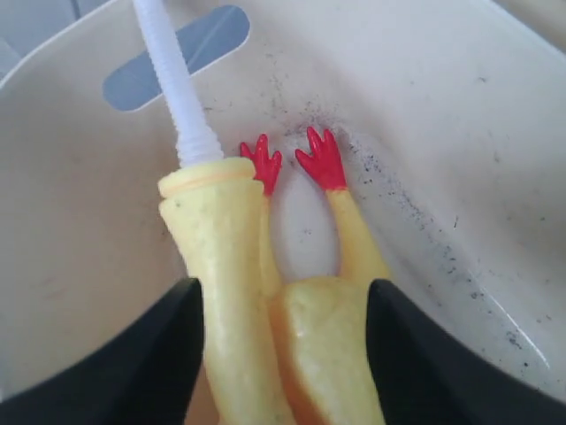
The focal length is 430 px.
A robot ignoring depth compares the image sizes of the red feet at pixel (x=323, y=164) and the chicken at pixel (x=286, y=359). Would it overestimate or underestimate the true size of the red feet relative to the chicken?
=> underestimate
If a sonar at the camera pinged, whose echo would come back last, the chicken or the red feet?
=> the red feet
